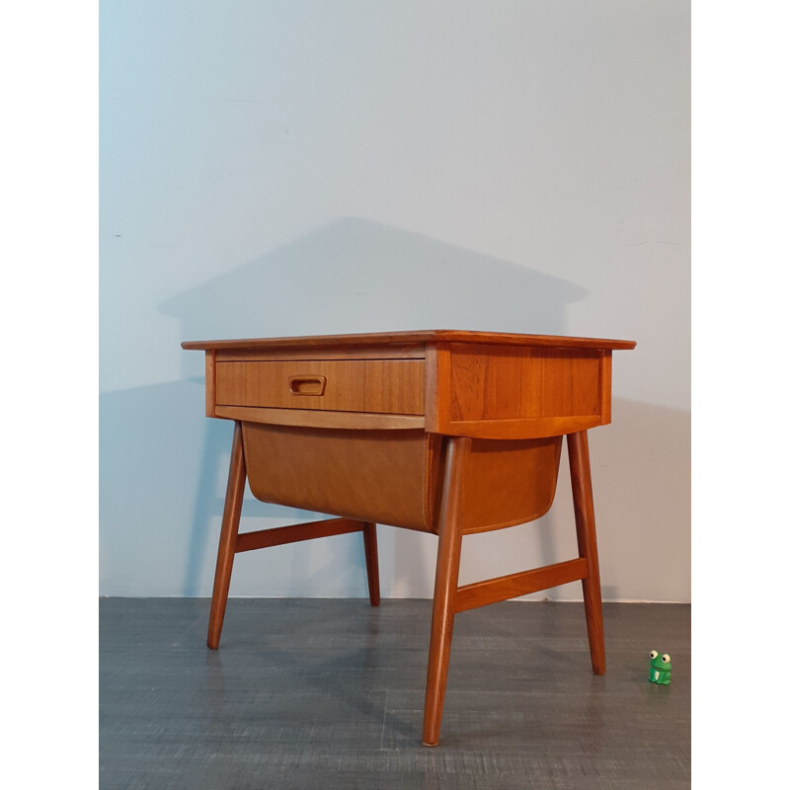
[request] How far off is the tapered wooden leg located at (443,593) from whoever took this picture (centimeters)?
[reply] Maybe 139.9 cm.
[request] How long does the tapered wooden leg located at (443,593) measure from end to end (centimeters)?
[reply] About 38.0 cm, I think.
